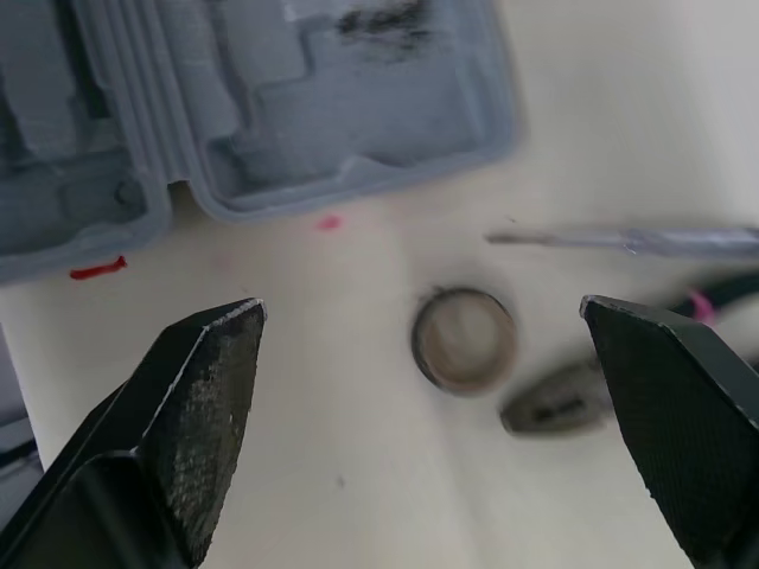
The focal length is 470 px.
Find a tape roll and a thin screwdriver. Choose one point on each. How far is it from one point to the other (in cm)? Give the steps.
Tape roll: at (464, 339), depth ≈ 17.8 cm
Thin screwdriver: at (640, 241), depth ≈ 18.9 cm
Gap across the image ≈ 8.3 cm
Depth gap = 18.9 - 17.8 = 1.1 cm
Distance = √(gap across the image² + depth gap²) = √(8.3² + 1.1²) = 8.4 cm
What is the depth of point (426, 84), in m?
0.17
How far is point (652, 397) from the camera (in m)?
0.08
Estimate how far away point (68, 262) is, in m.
0.14
